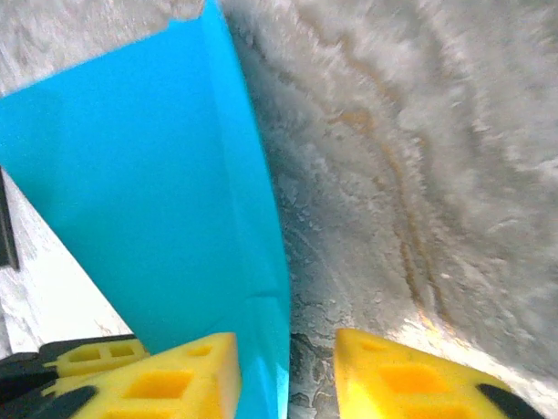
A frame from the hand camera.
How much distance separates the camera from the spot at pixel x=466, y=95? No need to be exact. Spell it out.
eighty-three millimetres

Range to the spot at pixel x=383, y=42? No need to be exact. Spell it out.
ninety-three millimetres

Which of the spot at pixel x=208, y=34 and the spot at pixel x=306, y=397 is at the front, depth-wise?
the spot at pixel x=208, y=34

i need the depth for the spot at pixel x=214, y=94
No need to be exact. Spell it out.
one hundred twenty-one millimetres

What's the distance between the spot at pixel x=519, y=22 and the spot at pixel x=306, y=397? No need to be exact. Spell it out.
one hundred thirty-seven millimetres

